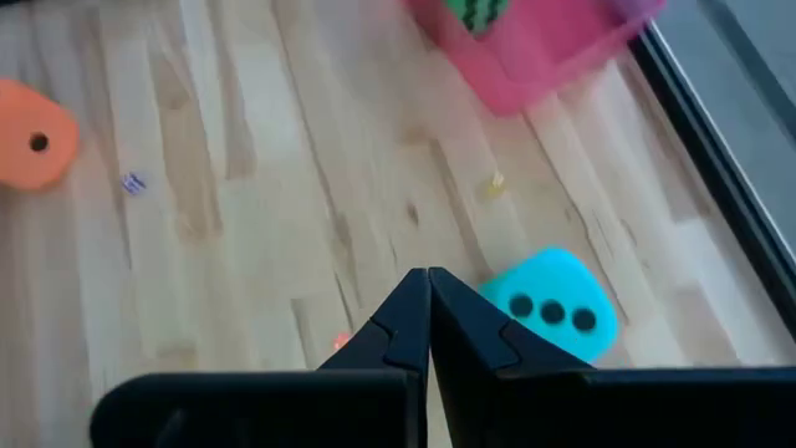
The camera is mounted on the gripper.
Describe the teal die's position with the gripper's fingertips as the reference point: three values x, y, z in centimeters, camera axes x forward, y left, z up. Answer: (16.9, -9.6, -3.1)
